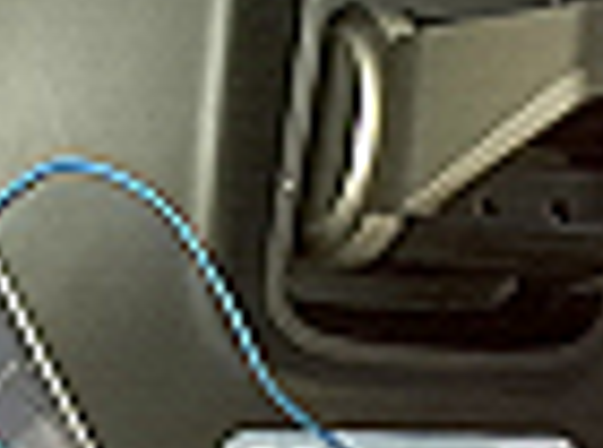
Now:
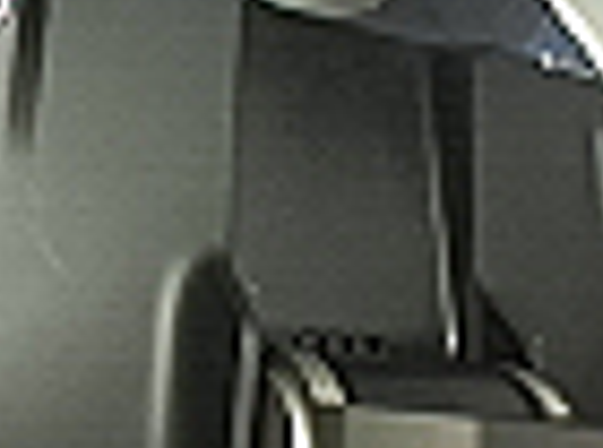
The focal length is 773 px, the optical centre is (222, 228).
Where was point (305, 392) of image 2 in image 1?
[375, 30]
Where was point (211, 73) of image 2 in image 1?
out of view
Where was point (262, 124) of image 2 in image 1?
out of view
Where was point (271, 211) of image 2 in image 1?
out of view
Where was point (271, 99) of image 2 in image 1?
out of view
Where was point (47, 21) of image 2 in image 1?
out of view
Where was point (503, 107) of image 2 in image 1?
out of view
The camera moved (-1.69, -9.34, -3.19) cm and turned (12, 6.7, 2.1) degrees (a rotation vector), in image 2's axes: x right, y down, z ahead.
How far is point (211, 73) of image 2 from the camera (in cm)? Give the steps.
Match in image 1: out of view, so can't triangulate
Depth by eye ≈ 48.4 cm
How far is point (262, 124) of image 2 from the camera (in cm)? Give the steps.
Match in image 1: out of view, so can't triangulate
Depth by eye ≈ 52.3 cm
